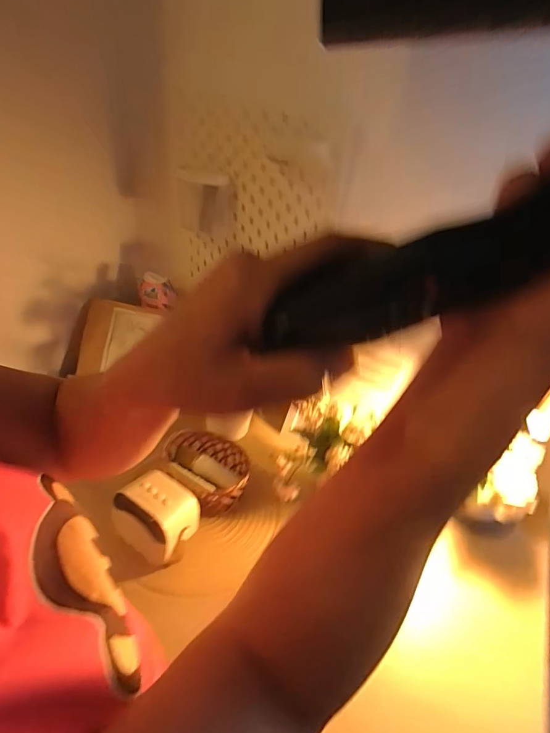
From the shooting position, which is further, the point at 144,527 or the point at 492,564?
the point at 492,564

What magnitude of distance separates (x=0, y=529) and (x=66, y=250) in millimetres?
721

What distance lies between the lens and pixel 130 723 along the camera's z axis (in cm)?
17.4

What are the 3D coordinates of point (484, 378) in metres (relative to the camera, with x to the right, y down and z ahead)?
(0.088, 0.006, 0.173)

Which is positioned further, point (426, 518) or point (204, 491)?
point (204, 491)

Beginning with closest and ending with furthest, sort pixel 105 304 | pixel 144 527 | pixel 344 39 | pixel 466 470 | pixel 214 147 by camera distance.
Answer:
pixel 466 470
pixel 344 39
pixel 144 527
pixel 214 147
pixel 105 304

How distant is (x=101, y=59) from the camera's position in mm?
641

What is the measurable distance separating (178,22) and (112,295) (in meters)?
0.546

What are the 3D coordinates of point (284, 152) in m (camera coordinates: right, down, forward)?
(0.014, -0.371, 0.702)

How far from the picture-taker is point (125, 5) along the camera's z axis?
0.544m

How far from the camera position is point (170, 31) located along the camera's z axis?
0.556 meters

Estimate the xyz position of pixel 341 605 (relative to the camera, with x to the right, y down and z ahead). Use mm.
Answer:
(35, 127, 210)

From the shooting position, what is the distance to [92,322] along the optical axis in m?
0.902

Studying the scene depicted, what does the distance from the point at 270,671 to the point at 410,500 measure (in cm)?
11.3

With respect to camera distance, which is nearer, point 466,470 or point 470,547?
point 466,470

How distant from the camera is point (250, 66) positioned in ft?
1.883

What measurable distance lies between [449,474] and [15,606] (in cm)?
23.3

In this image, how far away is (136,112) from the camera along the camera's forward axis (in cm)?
72.5

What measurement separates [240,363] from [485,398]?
107 millimetres

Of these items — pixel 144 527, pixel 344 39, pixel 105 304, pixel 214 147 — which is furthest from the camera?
pixel 105 304

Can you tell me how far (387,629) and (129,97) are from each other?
0.849 metres

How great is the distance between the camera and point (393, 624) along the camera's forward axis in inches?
8.14

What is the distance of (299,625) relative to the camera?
210 millimetres
